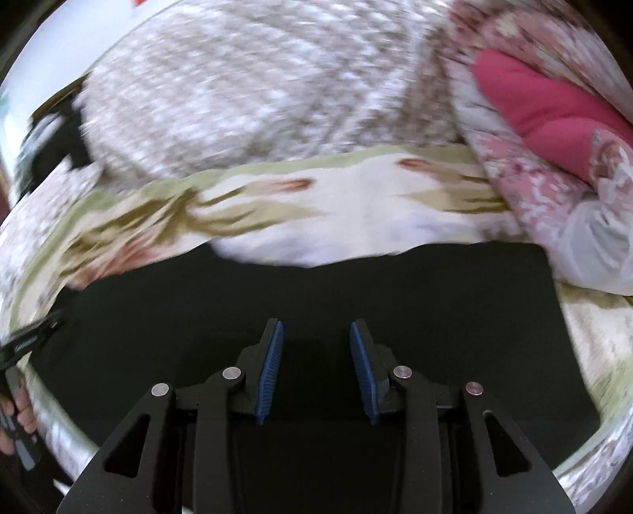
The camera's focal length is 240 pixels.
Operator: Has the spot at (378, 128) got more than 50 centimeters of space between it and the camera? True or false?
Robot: false
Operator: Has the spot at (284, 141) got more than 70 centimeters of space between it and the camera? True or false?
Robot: false
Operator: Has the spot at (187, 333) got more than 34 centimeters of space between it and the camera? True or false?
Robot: false
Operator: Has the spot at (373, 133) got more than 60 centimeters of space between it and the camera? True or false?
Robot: false
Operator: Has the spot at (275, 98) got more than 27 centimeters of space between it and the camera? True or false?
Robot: true
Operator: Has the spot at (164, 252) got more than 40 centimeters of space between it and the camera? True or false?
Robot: false
